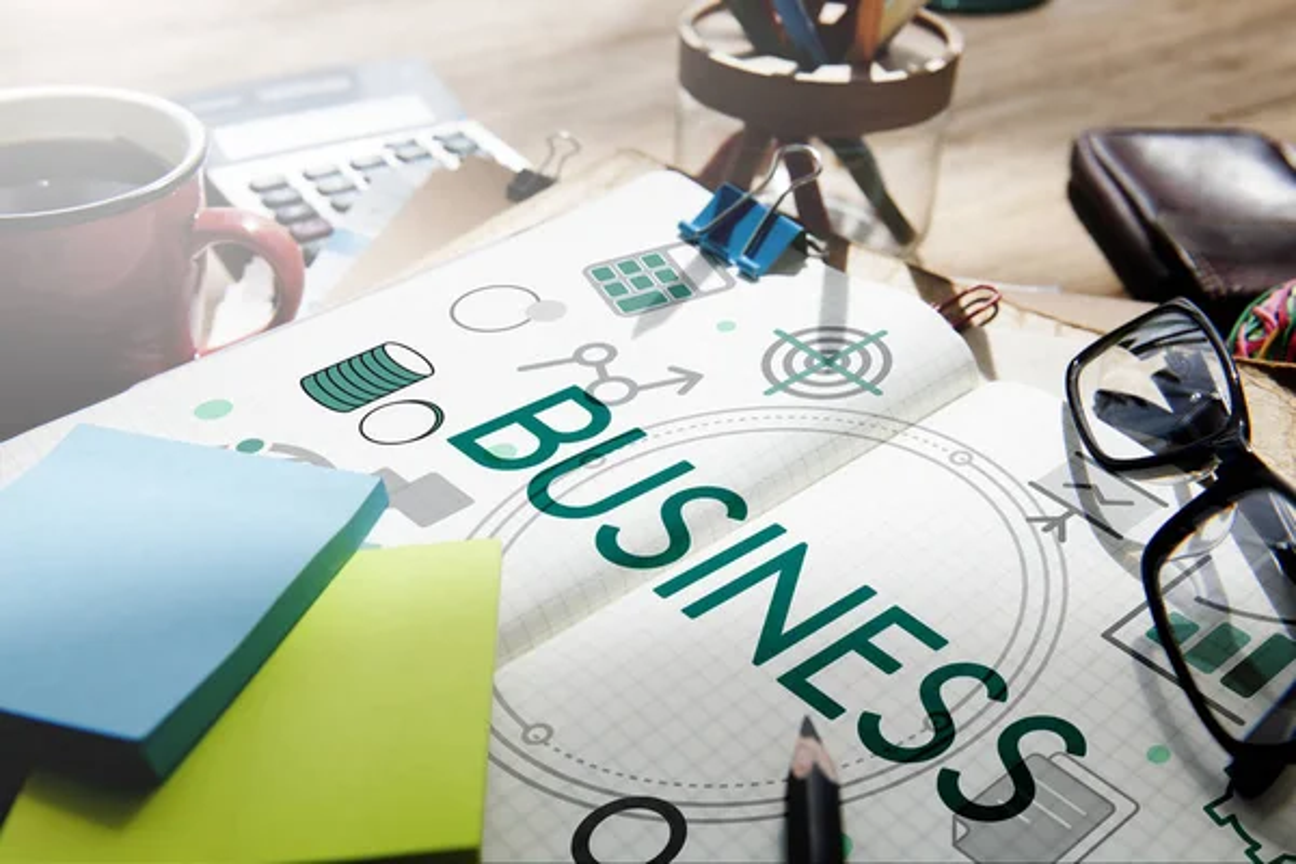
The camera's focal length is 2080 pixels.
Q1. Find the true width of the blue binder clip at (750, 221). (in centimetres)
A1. 2.8 cm.

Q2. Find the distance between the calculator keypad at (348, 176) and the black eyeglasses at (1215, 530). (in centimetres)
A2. 33.2 cm.

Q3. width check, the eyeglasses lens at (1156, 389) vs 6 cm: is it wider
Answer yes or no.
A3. No.

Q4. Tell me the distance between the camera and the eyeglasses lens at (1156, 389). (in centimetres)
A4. 61.5 cm.

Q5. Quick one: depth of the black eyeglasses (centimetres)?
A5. 55.0 cm.

